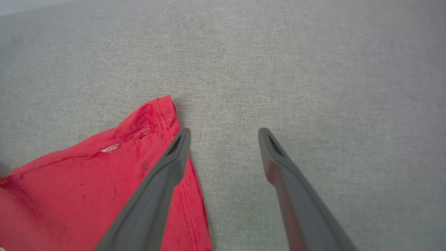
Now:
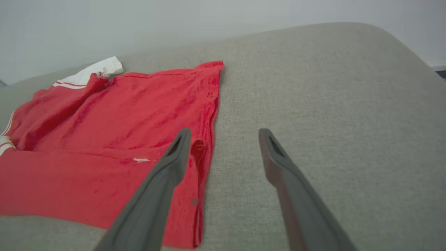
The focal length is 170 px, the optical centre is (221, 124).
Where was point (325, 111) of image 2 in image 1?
[359, 144]
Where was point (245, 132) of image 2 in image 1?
[250, 160]
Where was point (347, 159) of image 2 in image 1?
[367, 218]
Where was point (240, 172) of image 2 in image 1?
[237, 213]
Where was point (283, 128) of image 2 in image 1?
[299, 161]
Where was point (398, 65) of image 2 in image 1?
out of view
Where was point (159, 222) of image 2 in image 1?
on the gripper
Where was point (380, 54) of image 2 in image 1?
out of view
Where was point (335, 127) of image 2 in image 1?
[365, 170]
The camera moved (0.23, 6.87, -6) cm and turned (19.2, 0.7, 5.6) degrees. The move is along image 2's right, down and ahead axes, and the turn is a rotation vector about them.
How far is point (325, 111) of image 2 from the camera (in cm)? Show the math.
Same point in image 1: (359, 144)
Lens distortion: small
Without the rotation = (359, 144) rotated by (-19.2, -0.7, -5.6) degrees = (372, 191)
Parallax in y = 191 - 111 = 80 px
Pixels from centre = 191 - 124 = 67 px
Depth = (focal length * move down - pixels from centre * move ahead) / parallax = (170 * 6.87 - 67 * (-6)) / 80 = (1167.9 - (-402)) / 80 = 1569.9 / 80 = 19.6 cm
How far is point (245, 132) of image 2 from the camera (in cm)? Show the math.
Same point in image 1: (250, 160)
Lens distortion: small
Without the rotation = (250, 160) rotated by (-19.2, -0.7, -5.6) degrees = (259, 223)
Parallax in y = 223 - 132 = 91 px
Pixels from centre = 223 - 124 = 99 px
Depth = (focal length * move down - pixels from centre * move ahead) / parallax = (170 * 6.87 - 99 * (-6)) / 91 = (1167.9 - (-594)) / 91 = 1761.9 / 91 = 19.4 cm
